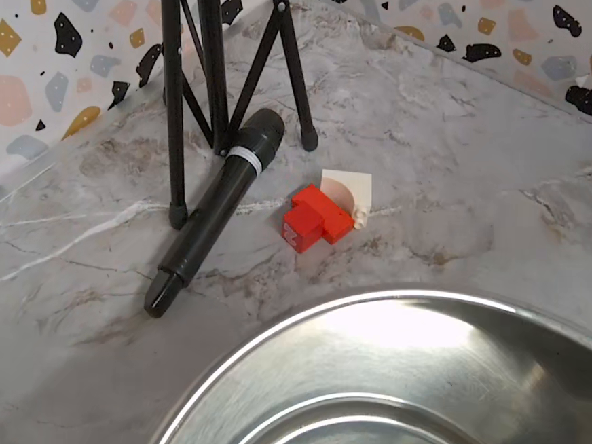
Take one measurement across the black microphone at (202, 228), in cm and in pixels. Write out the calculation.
Physical size ≈ 22.9 cm
Edge pixels: (148, 313), (276, 113)
Size in pixels = √((276 - 148)² + (313 - 113)²) = 237 px
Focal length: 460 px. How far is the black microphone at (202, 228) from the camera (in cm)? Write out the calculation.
Depth = focal length · physical size / size in pixels = 460 · 22.9 / 237 = 44.4 cm
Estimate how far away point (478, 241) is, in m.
0.435
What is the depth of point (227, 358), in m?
0.202
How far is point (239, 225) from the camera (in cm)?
44.5
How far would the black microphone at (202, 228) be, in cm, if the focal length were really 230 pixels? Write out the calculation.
Depth = focal length · physical size / size in pixels = 230 · 22.9 / 237 = 22.2 cm
